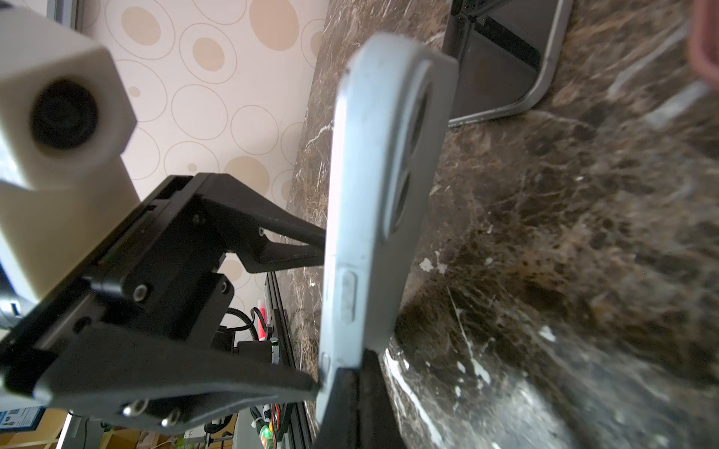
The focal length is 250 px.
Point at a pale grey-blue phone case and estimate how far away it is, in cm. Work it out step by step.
Pixel: (374, 195)
Opposite edges: (339, 368), (407, 38)
Apparent span = √((407 - 339)² + (368 - 38)²) = 337 px
Physical span ≈ 8.8 cm
Depth = focal length × physical span / apparent span = 250 × 8.8 / 337 = 6.5 cm
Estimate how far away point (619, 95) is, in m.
0.08
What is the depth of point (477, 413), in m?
0.11
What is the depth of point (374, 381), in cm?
7.6
